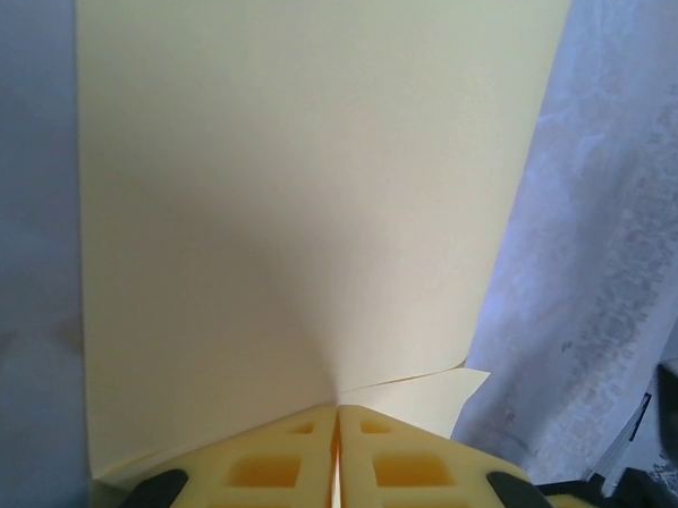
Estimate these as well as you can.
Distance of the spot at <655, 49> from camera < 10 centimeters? no
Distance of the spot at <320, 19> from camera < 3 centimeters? no
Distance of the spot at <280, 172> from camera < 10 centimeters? yes
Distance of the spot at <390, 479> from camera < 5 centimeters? no
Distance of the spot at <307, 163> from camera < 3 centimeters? no
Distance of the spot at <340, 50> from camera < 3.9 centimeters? no
